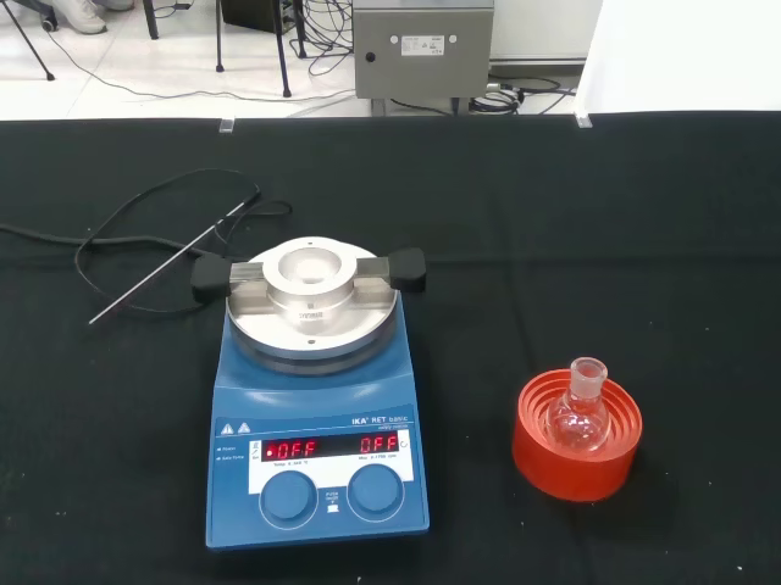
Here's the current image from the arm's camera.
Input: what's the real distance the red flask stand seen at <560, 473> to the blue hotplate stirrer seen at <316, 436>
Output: Around 18.6 cm
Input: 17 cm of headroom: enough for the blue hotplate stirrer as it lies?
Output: Yep
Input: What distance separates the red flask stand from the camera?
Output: Around 56.5 cm
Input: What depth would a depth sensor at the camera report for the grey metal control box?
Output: Around 243.1 cm
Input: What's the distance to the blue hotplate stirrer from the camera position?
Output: Around 56.1 cm
